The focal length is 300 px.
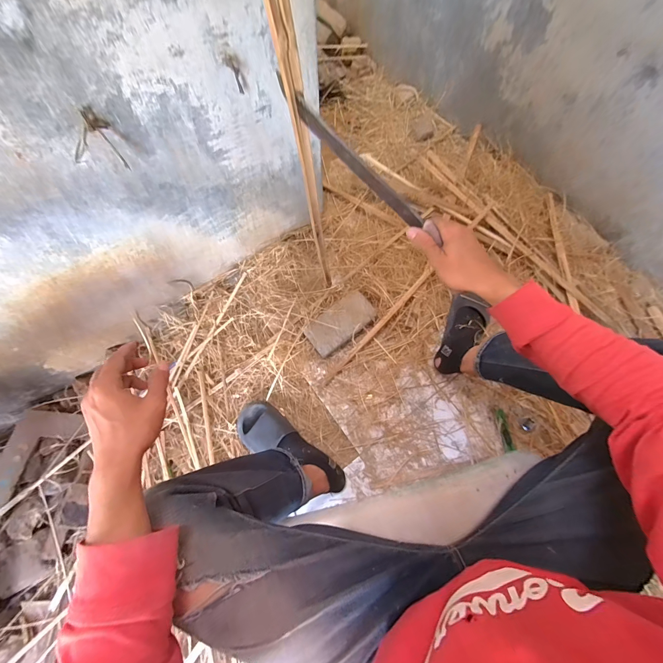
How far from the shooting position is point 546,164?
106.2cm

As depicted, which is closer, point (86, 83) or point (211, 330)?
point (86, 83)

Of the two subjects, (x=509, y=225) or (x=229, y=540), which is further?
(x=509, y=225)

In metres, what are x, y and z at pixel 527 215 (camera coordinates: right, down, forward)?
(0.673, -0.398, 1.036)

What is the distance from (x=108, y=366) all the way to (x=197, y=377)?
53.8 cm

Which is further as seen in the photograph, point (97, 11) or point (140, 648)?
point (97, 11)

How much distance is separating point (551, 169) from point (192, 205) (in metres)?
1.18

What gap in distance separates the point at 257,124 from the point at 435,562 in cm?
85.9

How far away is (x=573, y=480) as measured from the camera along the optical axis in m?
0.41

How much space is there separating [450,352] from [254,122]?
0.72 m

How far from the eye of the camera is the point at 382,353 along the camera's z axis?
2.922 feet

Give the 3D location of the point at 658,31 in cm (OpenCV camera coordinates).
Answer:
(77.1, -70.7, 71.0)

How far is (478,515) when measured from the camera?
0.52m

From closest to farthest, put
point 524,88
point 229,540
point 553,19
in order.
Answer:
point 229,540, point 553,19, point 524,88

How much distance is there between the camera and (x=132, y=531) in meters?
0.30

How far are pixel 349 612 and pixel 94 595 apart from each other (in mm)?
285

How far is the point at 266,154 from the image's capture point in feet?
2.33

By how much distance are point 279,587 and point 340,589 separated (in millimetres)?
82

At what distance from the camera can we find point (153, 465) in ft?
2.60

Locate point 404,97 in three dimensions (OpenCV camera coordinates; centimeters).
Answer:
(29.9, -95.1, 122.5)

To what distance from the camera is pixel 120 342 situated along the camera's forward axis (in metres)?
0.89

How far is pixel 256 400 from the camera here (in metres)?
0.88

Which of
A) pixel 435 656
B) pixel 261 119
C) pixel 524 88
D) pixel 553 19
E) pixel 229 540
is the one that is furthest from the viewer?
pixel 524 88
